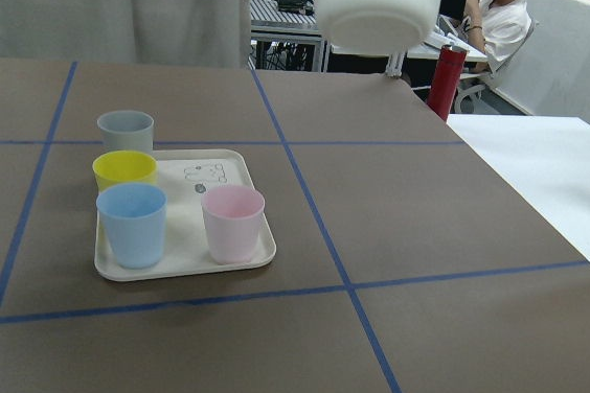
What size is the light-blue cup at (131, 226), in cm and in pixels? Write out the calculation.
Actual span ≈ 10.2 cm
Endpoints: (131, 183), (131, 268)
Span in pixels = 268 − 183 = 85 px
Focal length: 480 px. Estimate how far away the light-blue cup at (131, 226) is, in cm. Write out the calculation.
Depth = focal length × actual span / span in pixels = 480 × 10.2 / 85 = 57.6 cm
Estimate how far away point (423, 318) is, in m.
0.60
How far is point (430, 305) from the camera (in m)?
0.62
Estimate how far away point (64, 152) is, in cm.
78.0
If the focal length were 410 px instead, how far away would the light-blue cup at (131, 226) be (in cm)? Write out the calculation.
Depth = focal length × actual span / span in pixels = 410 × 10.2 / 85 = 49.2 cm
